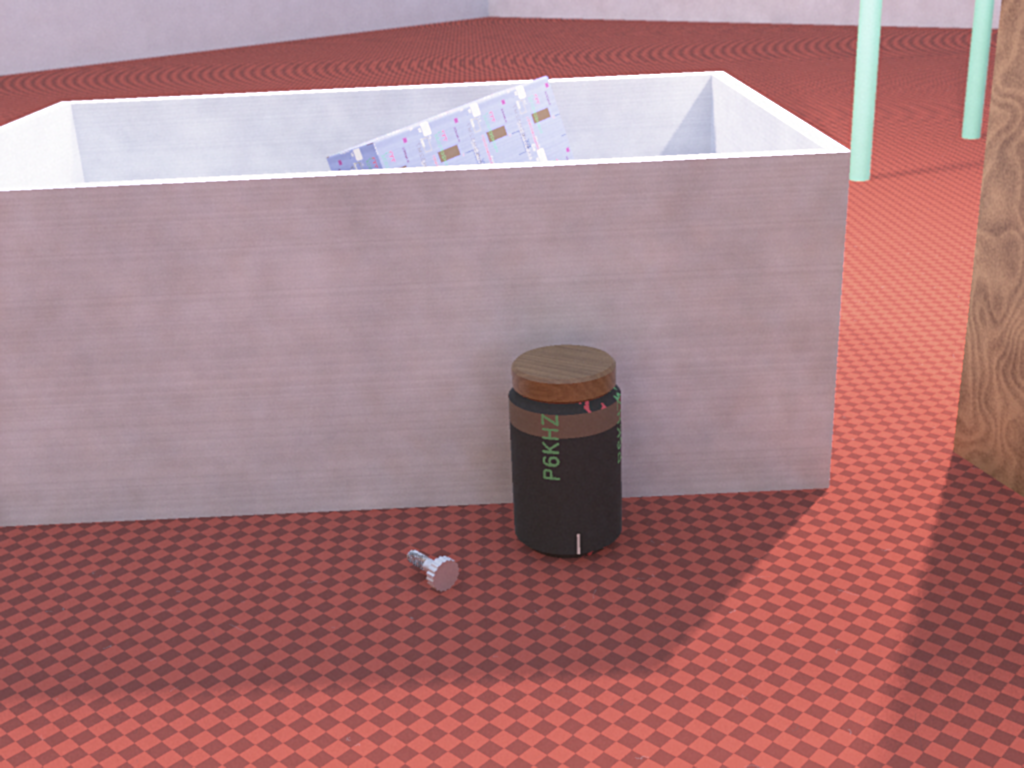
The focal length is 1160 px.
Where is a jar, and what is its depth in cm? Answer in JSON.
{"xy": [566, 450], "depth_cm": 65.7}
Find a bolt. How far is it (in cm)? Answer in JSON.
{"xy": [436, 570], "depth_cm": 65.2}
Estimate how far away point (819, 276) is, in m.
0.706
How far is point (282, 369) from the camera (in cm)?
72.2
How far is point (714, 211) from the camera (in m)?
0.690
